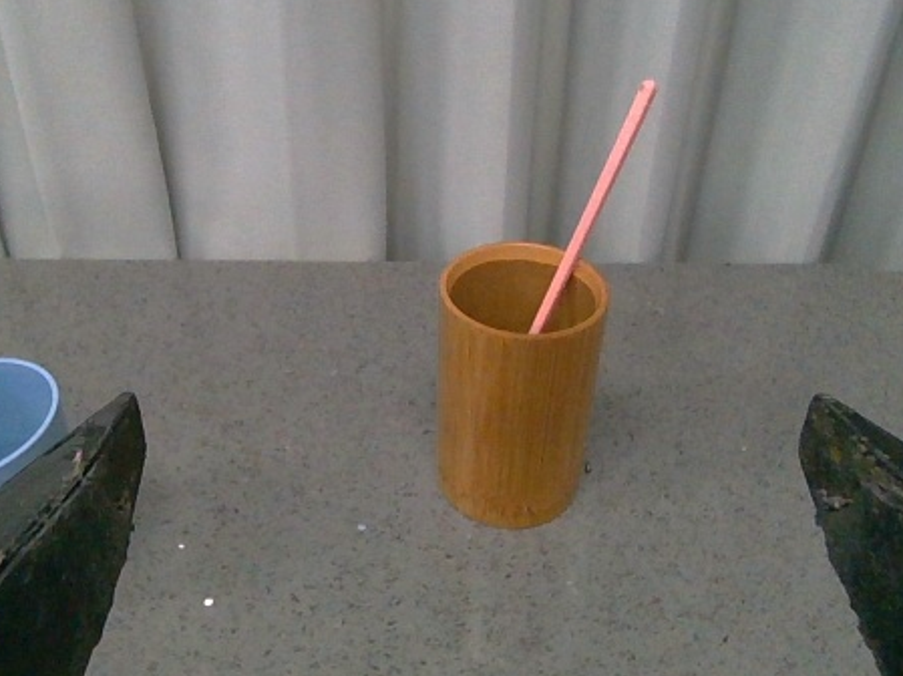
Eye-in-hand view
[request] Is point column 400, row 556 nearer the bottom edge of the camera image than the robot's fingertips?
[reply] Yes.
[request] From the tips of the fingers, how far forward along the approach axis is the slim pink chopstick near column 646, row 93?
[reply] 305mm.
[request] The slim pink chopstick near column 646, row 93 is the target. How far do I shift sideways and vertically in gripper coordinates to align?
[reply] Right by 118mm, then down by 69mm.
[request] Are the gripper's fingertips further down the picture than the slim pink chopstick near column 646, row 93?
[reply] Yes.
